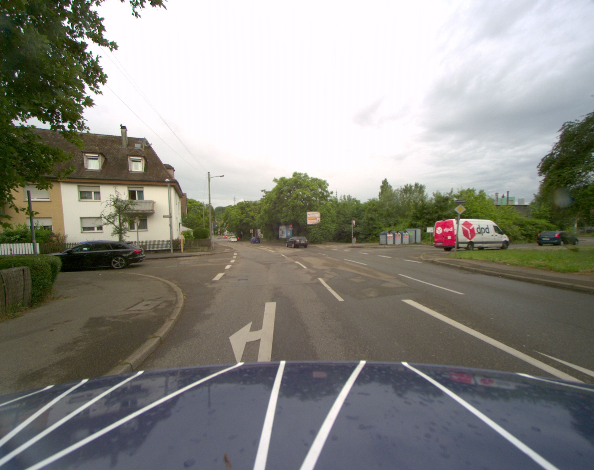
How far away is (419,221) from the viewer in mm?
35292

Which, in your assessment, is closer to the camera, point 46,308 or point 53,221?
point 46,308

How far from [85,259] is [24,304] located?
8258 millimetres

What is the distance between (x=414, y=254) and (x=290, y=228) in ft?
81.5

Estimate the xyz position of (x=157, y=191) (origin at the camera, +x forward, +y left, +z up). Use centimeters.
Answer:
(2260, 1375, 427)

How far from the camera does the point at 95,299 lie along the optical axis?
19.6 ft

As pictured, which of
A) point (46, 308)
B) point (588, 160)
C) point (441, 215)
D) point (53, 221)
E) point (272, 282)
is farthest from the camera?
point (441, 215)

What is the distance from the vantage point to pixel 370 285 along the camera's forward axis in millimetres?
7984

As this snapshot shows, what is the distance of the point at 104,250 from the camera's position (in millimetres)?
11588

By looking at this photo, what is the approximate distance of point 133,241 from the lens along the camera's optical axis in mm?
21866

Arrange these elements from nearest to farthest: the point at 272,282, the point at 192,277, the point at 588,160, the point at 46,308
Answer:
the point at 46,308 → the point at 272,282 → the point at 192,277 → the point at 588,160

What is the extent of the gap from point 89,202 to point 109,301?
20.8 m

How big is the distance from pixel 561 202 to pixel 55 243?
33.1m

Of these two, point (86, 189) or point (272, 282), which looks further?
point (86, 189)

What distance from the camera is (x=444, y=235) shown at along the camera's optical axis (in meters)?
19.7

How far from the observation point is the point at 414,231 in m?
30.5

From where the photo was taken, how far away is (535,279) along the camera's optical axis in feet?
27.4

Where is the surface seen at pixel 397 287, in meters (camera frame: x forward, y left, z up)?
(7.71, -3.18, -1.68)

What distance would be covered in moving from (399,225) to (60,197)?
1614 inches

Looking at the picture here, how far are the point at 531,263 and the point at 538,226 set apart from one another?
111 ft

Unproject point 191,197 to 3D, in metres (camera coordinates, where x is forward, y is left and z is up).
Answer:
(74.05, 33.72, 11.79)

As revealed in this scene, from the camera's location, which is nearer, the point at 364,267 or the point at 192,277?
the point at 192,277

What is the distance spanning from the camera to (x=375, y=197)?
148ft
